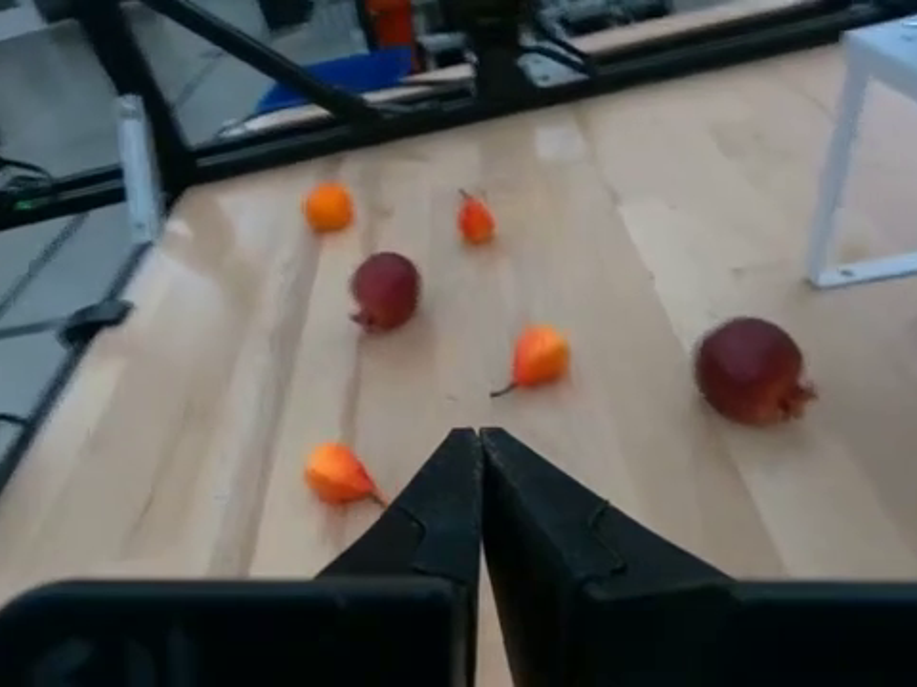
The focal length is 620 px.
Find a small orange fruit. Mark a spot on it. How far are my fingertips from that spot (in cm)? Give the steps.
Where the fingertips would meet: pixel (473, 451), depth ≈ 10.9 cm
Small orange fruit: pixel (327, 201), depth ≈ 52.7 cm
Forward = object depth - fingertip depth = 52.7 - 10.9 = 41.8 cm
Right of the fingertips ≈ -8.3 cm
Down from the fingertips ≈ -14.1 cm
Distance = √(forward² + right² + down²) = √(41.8² + (-8.3)² + (-14.1)²) = 44.9 cm
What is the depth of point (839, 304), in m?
0.34
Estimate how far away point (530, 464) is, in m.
0.09
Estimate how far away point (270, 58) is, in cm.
60.0
